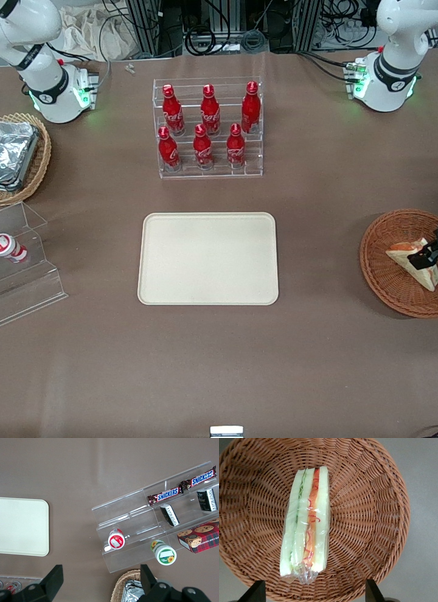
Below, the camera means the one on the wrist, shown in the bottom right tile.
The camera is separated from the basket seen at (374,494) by 28.3 cm.
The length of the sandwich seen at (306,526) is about 15.6 cm.
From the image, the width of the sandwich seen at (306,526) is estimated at 5.3 cm.
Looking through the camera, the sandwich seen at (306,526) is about 20.5 cm away.
